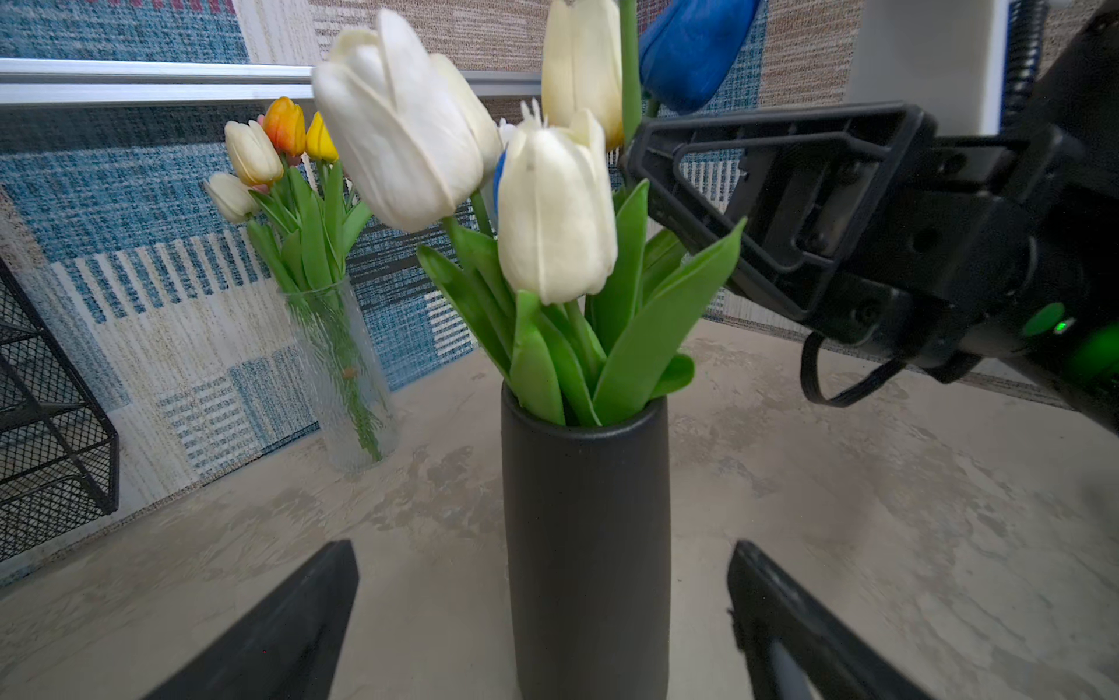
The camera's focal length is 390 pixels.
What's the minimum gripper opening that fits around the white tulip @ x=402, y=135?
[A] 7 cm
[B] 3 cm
B
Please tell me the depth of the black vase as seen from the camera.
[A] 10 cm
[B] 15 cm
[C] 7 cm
B
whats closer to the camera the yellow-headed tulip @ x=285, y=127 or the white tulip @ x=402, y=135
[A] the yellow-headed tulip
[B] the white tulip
B
